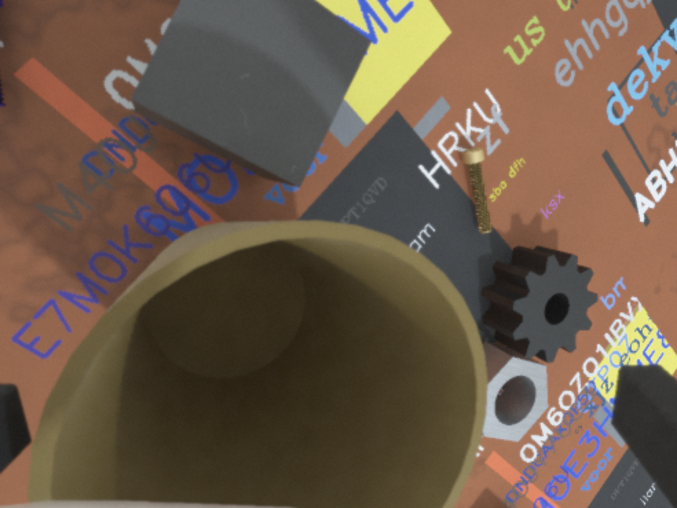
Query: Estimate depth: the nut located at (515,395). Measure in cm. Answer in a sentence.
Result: The z-distance from the camera to the nut located at (515,395) is 23.4 cm.
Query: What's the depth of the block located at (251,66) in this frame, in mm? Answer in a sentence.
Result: The block located at (251,66) appears at a camera distance of 125 mm.
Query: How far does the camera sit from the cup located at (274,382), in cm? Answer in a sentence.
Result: The cup located at (274,382) lies at roughly 17.9 cm from the camera.
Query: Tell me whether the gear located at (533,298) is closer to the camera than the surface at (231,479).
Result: Nope
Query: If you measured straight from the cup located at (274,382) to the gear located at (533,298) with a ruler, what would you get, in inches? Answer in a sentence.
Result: The actual distance between the cup located at (274,382) and the gear located at (533,298) is close to 4.6 in.
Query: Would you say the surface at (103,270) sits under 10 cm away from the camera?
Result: Nope
